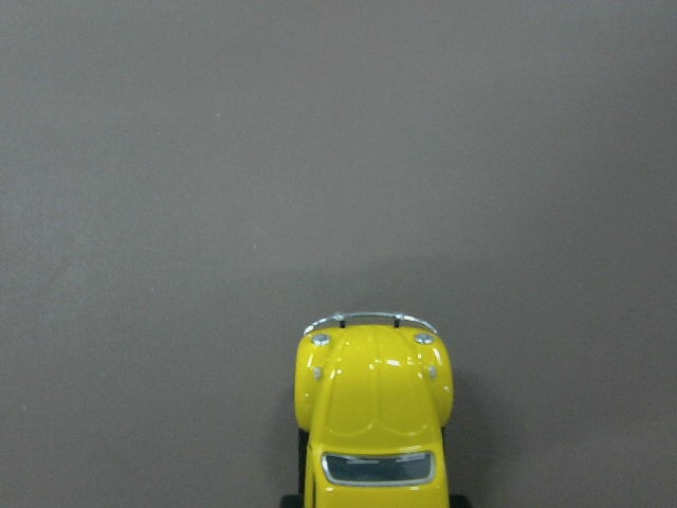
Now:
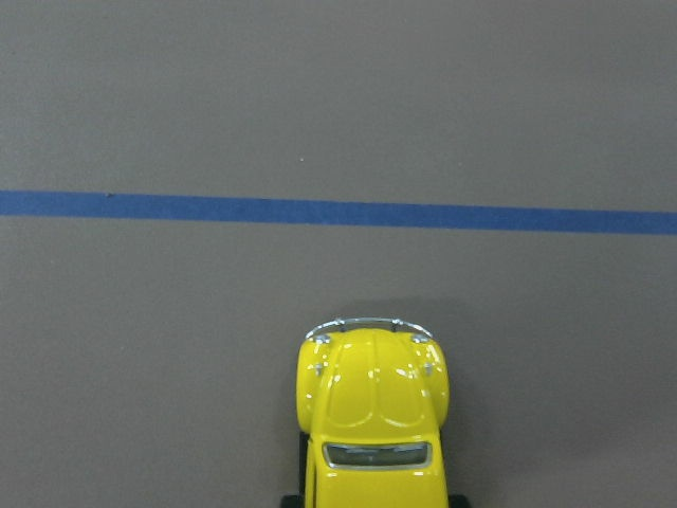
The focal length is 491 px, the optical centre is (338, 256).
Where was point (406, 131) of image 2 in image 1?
out of view
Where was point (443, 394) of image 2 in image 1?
moved
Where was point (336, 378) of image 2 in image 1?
moved
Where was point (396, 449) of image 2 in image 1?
moved
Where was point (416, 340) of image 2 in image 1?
moved
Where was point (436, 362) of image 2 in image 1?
moved
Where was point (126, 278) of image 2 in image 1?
out of view
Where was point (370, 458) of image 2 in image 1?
moved
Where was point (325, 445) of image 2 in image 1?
moved
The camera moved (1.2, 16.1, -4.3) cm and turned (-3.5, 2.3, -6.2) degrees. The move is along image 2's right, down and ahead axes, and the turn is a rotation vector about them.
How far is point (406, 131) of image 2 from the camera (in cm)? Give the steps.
Match in image 1: out of view, so can't triangulate
Depth ≈ 20.9 cm
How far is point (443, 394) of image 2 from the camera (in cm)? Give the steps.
Match in image 1: it moved, so can't triangulate
Depth ≈ 14.0 cm
